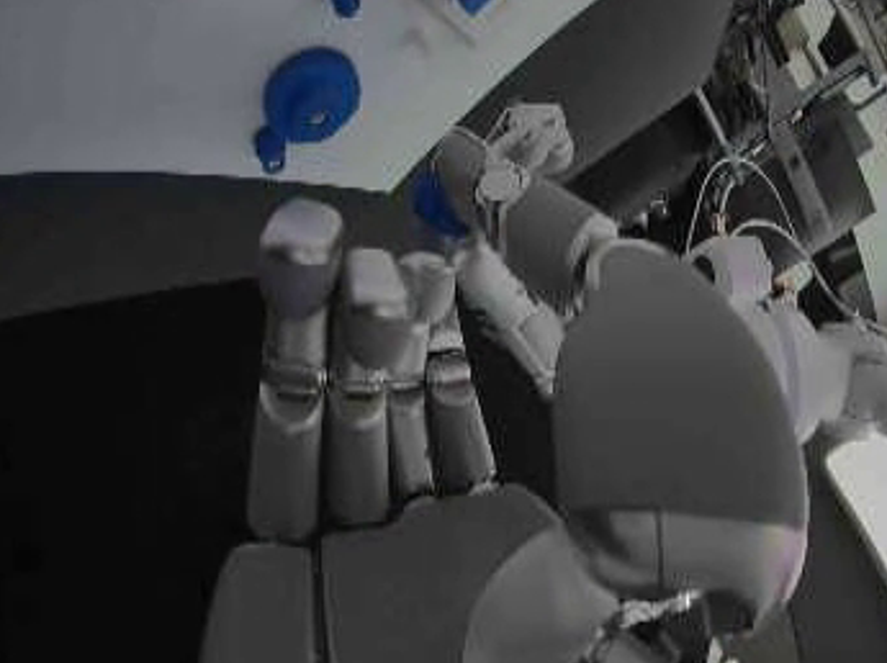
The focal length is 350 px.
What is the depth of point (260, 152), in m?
0.18
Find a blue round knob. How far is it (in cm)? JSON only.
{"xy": [312, 96], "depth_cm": 16.8}
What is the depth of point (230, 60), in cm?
13.1
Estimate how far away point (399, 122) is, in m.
0.27
